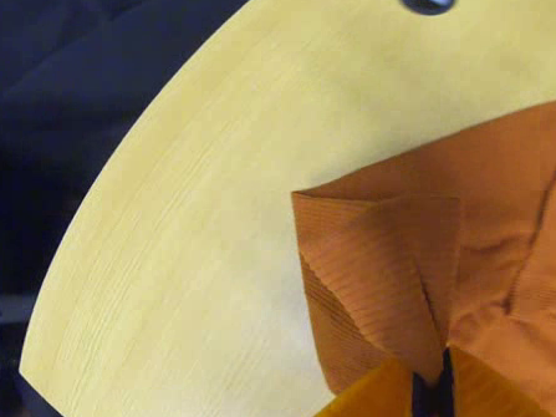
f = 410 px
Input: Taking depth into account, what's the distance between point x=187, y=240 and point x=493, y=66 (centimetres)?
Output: That's roughly 29.0 cm.
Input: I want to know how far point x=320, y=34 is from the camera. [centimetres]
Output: I'd say 30.9 cm.
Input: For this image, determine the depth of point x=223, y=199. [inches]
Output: Its depth is about 12.1 in.
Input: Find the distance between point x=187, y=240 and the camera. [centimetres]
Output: The depth is 31.2 cm.
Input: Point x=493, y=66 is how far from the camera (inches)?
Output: 10.4 in from the camera.
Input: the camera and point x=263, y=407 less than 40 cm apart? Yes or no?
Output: Yes.
